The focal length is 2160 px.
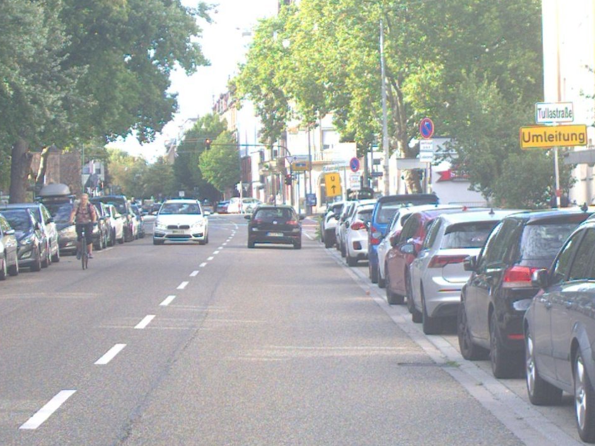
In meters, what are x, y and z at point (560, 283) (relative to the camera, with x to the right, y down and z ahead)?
(1.92, 0.44, 15.79)

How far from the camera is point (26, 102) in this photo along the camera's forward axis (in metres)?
65.4

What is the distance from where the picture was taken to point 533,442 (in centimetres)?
1427

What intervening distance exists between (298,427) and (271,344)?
30.1 ft

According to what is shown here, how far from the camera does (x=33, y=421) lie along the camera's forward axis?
15343mm

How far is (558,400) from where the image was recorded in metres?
16.3

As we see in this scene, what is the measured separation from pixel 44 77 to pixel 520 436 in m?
56.3

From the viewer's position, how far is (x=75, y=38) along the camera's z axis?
7674 cm

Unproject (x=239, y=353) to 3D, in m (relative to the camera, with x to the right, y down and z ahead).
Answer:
(-0.61, 1.35, 22.64)

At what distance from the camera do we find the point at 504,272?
68.5 feet

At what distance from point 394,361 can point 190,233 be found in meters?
52.1

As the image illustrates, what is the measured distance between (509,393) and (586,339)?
16.0 ft

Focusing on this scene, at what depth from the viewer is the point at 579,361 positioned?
572 inches

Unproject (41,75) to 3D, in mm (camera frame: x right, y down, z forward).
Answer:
(-8280, -4726, 69633)

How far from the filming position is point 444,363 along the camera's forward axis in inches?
850

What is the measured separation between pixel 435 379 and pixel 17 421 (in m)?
5.40

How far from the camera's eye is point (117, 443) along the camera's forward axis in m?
13.9
